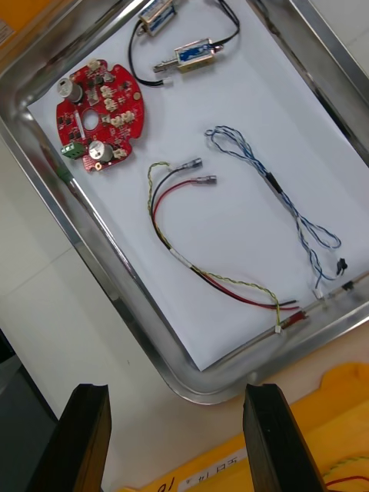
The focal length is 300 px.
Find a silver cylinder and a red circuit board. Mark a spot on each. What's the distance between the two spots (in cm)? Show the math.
Silver cylinder: pixel (68, 89), depth ≈ 25.7 cm
Red circuit board: pixel (124, 91), depth ≈ 25.6 cm
Offset across the image ≈ 4.8 cm
Depth offset = 25.7 - 25.6 = 0.1 cm
Distance = √(offset across the image² + depth offset²) = √(4.8² + 0.1²) = 4.8 cm
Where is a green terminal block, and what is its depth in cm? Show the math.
Pixel: (73, 149)
Edge pixels: (61, 150), (85, 150)
Span in pixels = 85 - 61 = 24 px
Actual span ≈ 2.2 cm
Distance = focal length × actual span / span in pixels = 300 × 2.2 / 24 = 27.5 cm
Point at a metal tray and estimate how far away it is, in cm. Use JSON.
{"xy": [344, 89], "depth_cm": 22.4}
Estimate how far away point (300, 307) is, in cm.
25.7
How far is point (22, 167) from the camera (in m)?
0.26
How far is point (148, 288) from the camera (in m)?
0.28
